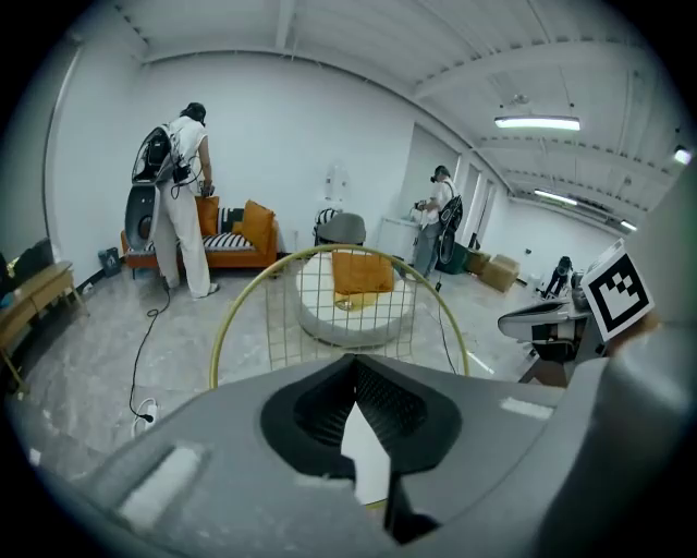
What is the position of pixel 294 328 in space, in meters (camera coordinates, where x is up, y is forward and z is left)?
(-0.376, 1.093, 0.409)

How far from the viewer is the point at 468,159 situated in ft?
9.034

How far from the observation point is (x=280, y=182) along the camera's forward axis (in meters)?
1.763

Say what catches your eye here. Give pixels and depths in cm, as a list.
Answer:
- sofa (223, 234): 154.0 cm

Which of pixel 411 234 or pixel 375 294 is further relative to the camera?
pixel 411 234

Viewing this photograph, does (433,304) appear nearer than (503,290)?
Yes

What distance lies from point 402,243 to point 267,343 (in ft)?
6.699

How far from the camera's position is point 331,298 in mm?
1182

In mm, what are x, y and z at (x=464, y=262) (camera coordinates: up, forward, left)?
(273, 2991, -2294)

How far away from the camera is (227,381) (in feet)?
2.014

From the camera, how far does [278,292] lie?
1.431 metres

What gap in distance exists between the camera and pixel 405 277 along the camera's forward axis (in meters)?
2.400

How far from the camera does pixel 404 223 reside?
7.095ft

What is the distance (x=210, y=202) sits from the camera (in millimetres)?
1415

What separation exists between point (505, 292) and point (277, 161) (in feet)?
14.970

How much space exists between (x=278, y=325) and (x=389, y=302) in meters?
0.814

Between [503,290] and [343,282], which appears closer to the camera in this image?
[343,282]

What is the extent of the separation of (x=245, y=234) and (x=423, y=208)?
84.56 inches
